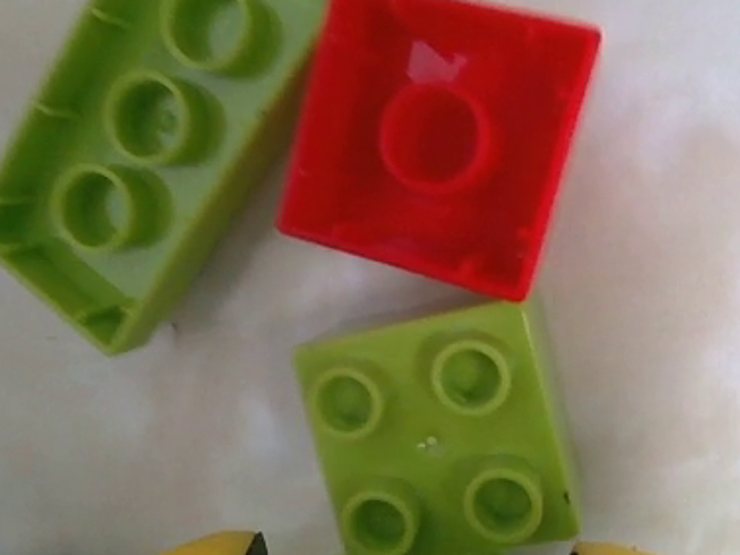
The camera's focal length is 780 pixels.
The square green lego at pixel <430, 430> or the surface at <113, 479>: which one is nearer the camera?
For the square green lego at pixel <430, 430> versus the surface at <113, 479>, closer to the camera is the square green lego at pixel <430, 430>.
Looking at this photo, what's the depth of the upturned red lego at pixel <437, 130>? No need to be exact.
The upturned red lego at pixel <437, 130> is at a depth of 9 centimetres.
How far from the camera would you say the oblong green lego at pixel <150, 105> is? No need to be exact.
The camera sees the oblong green lego at pixel <150, 105> at a depth of 12 centimetres.
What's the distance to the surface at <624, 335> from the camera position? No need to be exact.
The range from the camera to the surface at <624, 335> is 11 centimetres.
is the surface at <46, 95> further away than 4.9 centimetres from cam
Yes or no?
Yes
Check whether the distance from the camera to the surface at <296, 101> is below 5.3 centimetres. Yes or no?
No
